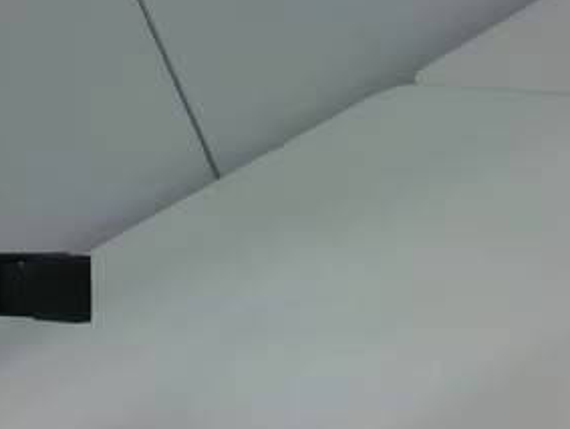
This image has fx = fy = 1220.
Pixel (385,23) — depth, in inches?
38.6 inches.
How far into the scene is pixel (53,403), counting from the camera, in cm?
66.1 centimetres.
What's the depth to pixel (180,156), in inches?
36.7 inches.
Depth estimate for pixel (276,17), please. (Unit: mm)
943 millimetres.
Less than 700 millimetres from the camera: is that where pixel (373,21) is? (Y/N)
N.
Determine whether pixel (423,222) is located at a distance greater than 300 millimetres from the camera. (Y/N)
Y.
